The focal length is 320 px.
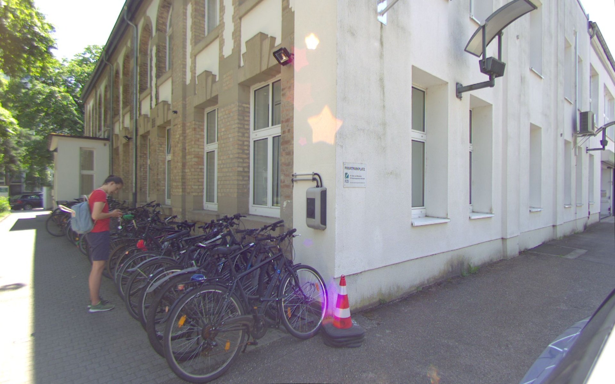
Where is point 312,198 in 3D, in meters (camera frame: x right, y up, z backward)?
(0.11, -0.12, -3.78)

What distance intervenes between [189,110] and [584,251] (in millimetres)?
10390

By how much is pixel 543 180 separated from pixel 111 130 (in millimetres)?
17209

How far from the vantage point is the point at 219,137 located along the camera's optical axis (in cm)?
620

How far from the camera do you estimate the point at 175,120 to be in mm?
7912

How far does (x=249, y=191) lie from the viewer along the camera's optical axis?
229 inches

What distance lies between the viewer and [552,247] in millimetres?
8524

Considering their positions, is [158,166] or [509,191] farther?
[158,166]

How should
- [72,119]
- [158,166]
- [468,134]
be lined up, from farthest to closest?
[72,119]
[158,166]
[468,134]

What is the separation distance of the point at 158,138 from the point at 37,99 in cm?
2635

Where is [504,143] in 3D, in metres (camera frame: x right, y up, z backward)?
(4.46, 0.95, -7.06)

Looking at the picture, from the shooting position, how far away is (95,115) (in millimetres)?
19114

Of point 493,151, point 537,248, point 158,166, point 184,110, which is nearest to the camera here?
point 493,151

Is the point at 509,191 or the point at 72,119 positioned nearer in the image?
the point at 509,191

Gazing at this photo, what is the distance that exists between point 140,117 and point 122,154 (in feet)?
11.7

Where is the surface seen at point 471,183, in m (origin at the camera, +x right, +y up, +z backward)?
(3.72, 0.09, -7.05)

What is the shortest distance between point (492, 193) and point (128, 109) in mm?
12509

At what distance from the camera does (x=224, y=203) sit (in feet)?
19.9

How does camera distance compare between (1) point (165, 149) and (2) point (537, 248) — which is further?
(1) point (165, 149)

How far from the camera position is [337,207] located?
368 centimetres

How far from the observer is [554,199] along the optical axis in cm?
983

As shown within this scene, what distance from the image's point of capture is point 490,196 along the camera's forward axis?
6.77m

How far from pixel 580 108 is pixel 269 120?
13409mm
